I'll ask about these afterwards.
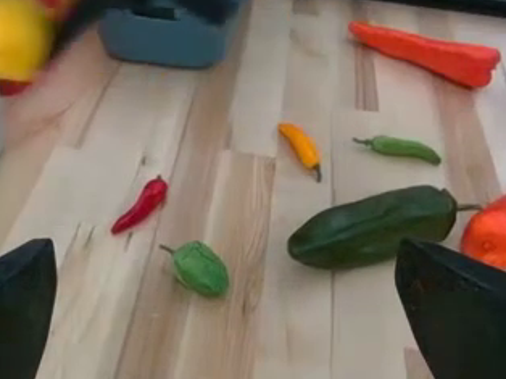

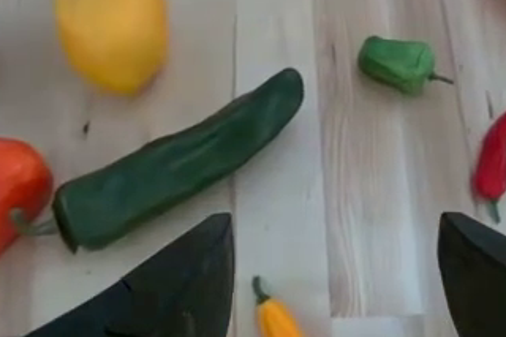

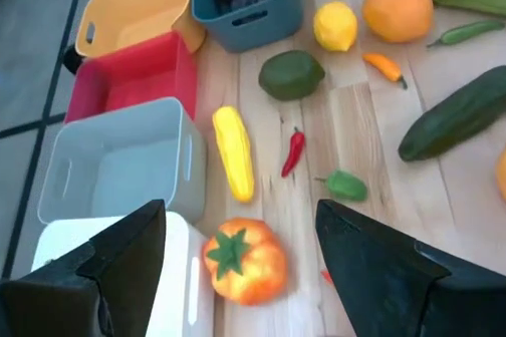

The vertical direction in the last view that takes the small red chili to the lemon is up.
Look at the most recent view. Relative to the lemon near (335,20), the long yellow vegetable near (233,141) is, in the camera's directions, 11.9cm left, 14.1cm down and 0.0cm forward.
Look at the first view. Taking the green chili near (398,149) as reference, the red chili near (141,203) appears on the left side in the photo.
